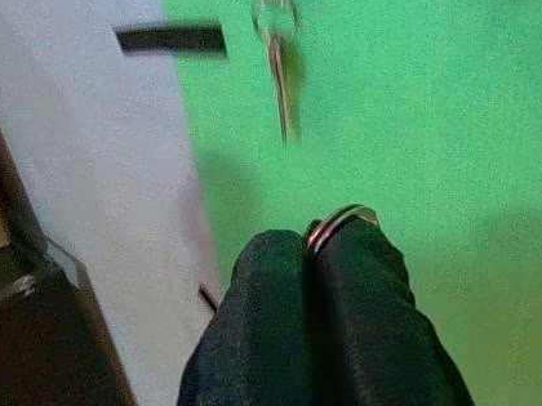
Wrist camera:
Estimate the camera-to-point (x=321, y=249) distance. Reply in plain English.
Point (x=321, y=249) sits about 0.087 m away.
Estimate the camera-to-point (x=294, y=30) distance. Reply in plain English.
Point (x=294, y=30) sits about 0.191 m away.
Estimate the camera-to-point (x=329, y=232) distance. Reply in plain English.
Point (x=329, y=232) sits about 0.091 m away.
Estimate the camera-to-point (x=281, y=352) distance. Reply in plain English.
Point (x=281, y=352) sits about 0.063 m away.
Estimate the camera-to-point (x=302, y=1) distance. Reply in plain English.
Point (x=302, y=1) sits about 0.183 m away.
